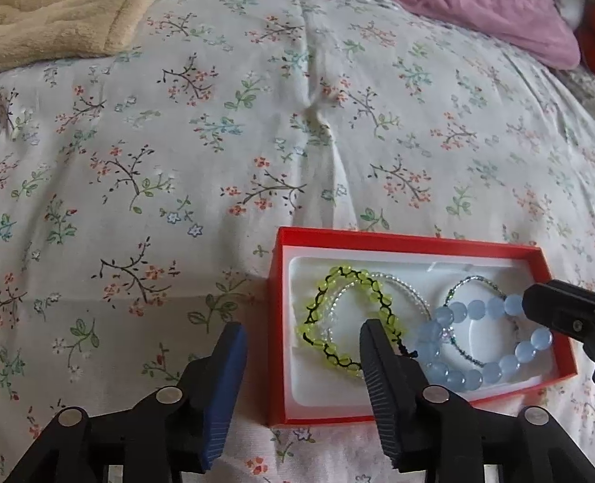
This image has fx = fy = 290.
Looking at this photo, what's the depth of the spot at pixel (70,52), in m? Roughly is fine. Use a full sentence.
Measured from the camera, the spot at pixel (70,52) is 0.26 metres away.
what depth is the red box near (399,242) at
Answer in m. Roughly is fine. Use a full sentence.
The red box near (399,242) sits 0.18 metres from the camera.
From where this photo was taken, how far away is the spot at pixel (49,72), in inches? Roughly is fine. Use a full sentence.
From the lens, the spot at pixel (49,72) is about 10 inches away.
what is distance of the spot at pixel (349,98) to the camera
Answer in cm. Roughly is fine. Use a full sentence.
The distance from the camera to the spot at pixel (349,98) is 30 centimetres.
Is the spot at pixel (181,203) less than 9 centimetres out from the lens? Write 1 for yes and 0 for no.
0
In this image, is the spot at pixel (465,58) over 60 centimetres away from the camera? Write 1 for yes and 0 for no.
0
